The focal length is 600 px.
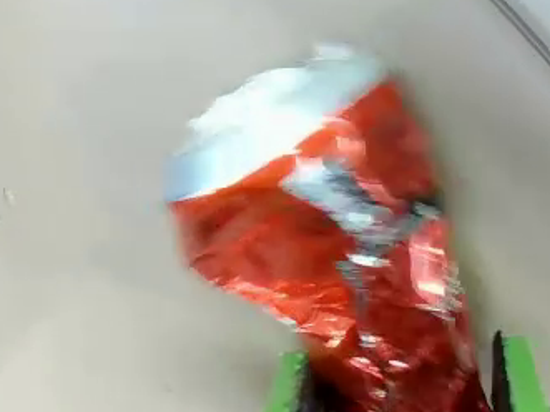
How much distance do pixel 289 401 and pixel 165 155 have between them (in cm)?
6.9

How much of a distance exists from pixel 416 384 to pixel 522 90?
0.071m

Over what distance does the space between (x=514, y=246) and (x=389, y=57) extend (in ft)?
0.193

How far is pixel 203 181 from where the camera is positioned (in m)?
0.102

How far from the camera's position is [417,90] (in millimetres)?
135

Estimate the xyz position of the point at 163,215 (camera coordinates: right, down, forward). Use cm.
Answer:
(-3.0, 0.2, 16.0)

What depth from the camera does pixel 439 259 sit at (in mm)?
108

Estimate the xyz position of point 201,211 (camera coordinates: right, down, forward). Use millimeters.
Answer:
(-13, 1, 105)

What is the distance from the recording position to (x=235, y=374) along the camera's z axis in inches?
7.09

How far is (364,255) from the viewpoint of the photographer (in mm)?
105

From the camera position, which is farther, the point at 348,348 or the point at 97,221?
the point at 97,221

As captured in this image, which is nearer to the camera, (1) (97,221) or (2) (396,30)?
(2) (396,30)

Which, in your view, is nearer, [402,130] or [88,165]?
[402,130]

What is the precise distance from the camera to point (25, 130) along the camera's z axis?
6.15 inches

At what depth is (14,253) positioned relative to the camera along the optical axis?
175 mm

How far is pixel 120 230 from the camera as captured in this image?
16.5 cm

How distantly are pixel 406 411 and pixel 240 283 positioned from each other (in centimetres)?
4.3

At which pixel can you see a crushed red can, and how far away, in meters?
(336, 291), 0.110 meters
